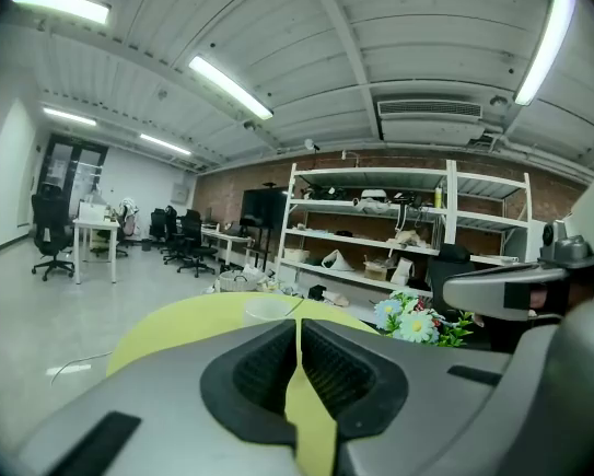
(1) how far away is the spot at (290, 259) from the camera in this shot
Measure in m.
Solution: approx. 2.450m
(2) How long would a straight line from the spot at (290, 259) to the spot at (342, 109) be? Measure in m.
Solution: approx. 2.595m
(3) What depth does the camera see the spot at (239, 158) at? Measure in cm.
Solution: approx. 482.0cm
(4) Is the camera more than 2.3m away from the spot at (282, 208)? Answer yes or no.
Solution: yes
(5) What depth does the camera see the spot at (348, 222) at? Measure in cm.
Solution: approx. 276.4cm
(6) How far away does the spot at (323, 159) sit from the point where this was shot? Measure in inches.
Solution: approx. 126.5in
